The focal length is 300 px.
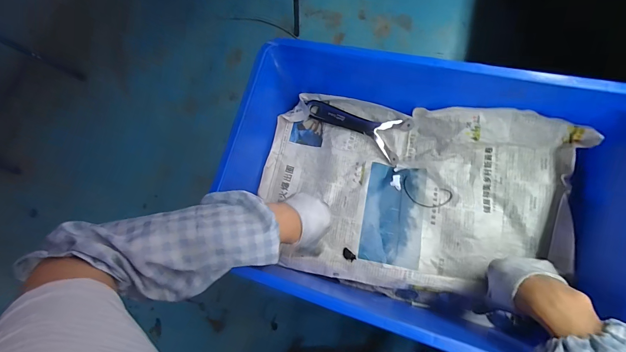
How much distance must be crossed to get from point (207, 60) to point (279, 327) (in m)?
1.284

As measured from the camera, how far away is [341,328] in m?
1.073

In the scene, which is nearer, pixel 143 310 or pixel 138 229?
pixel 138 229

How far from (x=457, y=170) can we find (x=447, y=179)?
0.025 meters

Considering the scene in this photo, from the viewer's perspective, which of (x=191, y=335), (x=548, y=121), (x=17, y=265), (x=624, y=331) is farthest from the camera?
(x=191, y=335)

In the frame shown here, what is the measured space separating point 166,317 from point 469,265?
43.55 inches

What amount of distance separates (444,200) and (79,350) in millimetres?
491

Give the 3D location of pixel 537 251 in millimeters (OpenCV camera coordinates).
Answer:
(342, 115, 463)

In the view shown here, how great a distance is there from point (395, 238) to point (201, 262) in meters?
0.303

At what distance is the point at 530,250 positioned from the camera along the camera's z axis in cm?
46.9

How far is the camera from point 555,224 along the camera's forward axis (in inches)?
17.69

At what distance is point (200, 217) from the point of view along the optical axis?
360 millimetres

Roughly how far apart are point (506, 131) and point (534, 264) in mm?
205

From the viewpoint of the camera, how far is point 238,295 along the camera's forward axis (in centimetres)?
109.7

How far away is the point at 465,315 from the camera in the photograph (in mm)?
500

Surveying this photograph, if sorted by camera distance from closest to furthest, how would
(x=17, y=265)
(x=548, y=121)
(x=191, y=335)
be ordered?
(x=17, y=265)
(x=548, y=121)
(x=191, y=335)

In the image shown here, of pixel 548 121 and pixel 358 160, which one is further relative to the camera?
pixel 358 160

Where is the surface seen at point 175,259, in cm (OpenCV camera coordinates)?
(-15.3, 9.3, 33.9)

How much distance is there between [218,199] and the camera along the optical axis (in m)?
0.400

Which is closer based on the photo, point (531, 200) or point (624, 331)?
point (624, 331)

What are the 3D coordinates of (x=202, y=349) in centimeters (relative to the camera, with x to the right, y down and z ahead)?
(-38.6, 60.6, 106.4)

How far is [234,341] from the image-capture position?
1.085 meters

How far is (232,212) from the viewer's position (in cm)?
38.0
